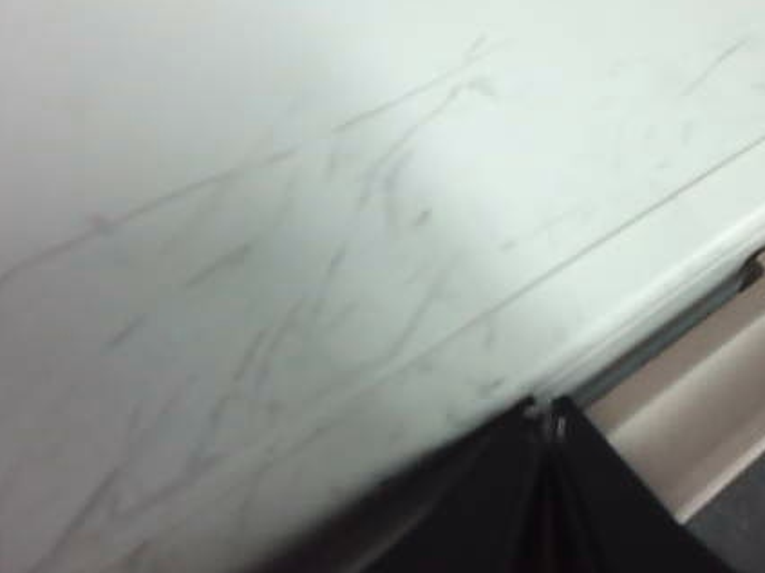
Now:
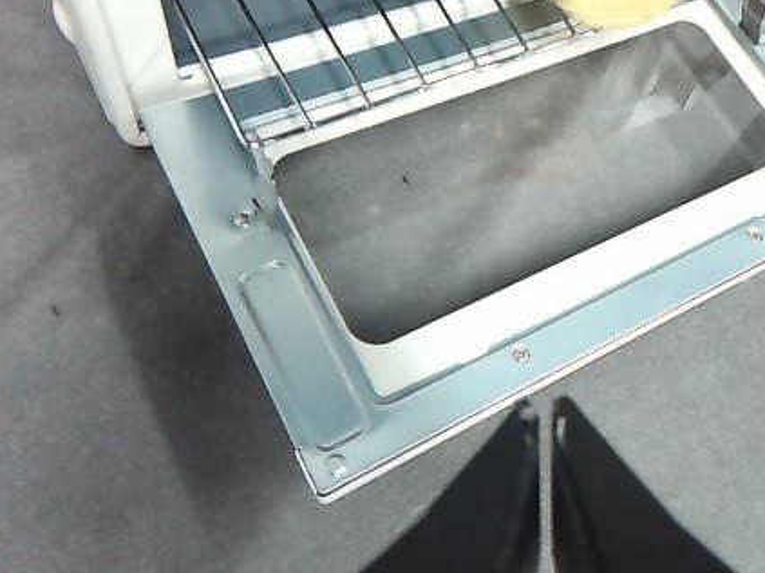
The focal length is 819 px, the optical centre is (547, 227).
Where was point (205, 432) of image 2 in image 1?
out of view
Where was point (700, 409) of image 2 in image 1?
out of view
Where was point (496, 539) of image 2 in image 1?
on the gripper
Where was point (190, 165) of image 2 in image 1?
out of view
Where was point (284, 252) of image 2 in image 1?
out of view
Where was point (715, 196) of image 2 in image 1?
out of view
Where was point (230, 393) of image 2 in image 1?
out of view
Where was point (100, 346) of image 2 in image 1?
out of view
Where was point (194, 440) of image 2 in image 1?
out of view
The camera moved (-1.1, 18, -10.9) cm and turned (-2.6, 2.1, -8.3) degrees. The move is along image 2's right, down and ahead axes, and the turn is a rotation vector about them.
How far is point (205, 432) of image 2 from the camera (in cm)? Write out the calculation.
Match in image 1: out of view, so can't triangulate
Depth by eye ≈ 30.4 cm
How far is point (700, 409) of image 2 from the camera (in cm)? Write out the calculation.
Match in image 1: out of view, so can't triangulate
Depth by eye ≈ 35.6 cm
